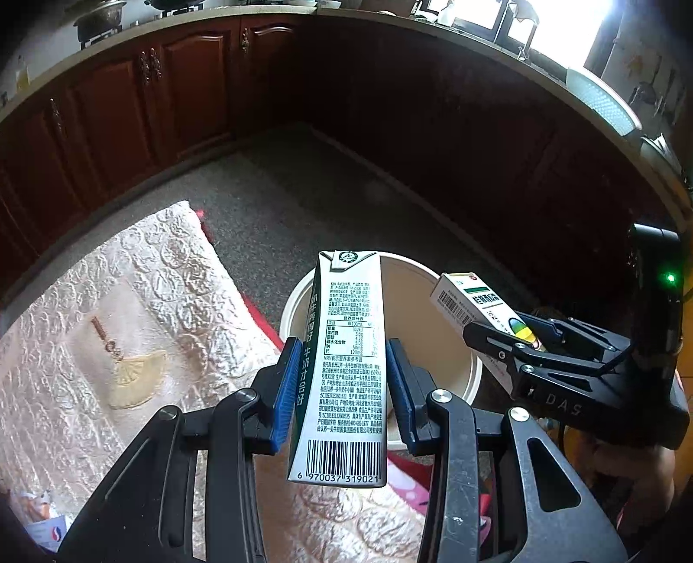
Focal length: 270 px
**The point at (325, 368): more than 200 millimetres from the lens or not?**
no

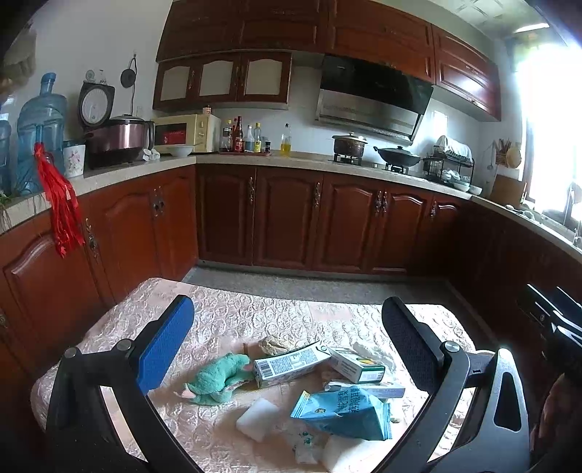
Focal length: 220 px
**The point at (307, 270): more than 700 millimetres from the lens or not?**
yes

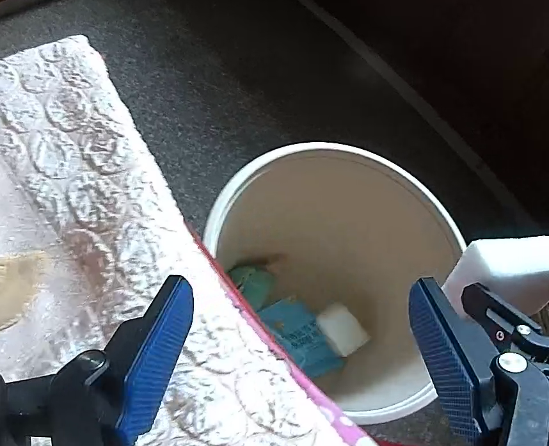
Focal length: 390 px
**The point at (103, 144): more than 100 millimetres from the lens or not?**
yes

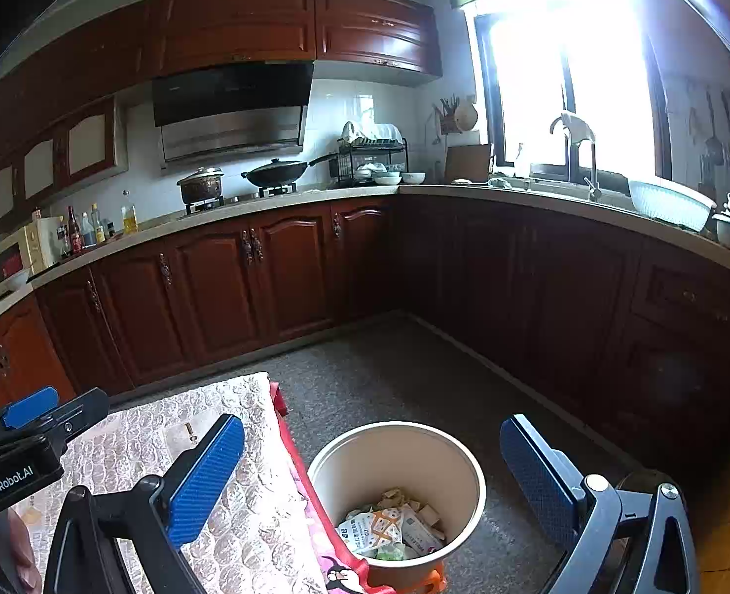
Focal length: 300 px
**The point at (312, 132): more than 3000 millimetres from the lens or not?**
no

